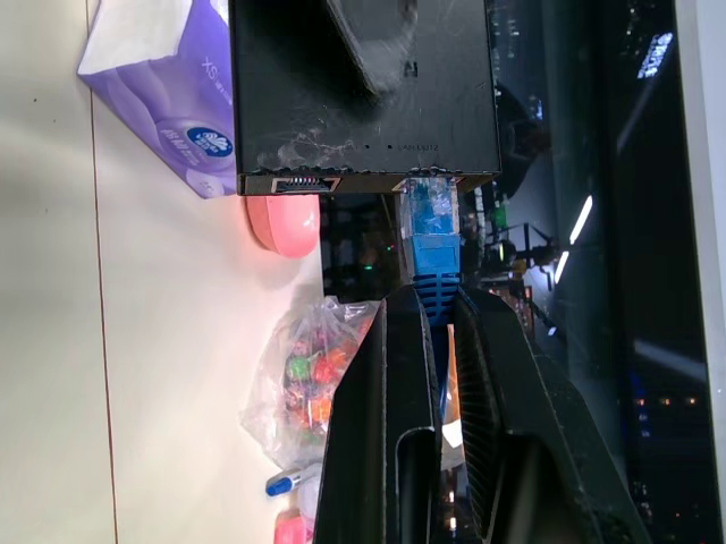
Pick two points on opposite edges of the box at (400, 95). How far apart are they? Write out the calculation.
Real span ≈ 5.9 cm
Opposite edges: (234, 97), (492, 94)
Span in pixels = √((492 − 234)² + (97 − 94)²) = 258 px
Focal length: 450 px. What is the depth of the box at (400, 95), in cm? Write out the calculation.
Distance = focal length × real span / span in pixels = 450 × 5.9 / 258 = 10.3 cm
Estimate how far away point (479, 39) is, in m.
0.11
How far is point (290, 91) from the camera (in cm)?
9.3
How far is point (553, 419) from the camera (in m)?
0.06
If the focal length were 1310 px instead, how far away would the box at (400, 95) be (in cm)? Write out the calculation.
Distance = focal length × real span / span in pixels = 1310 × 5.9 / 258 = 30.0 cm
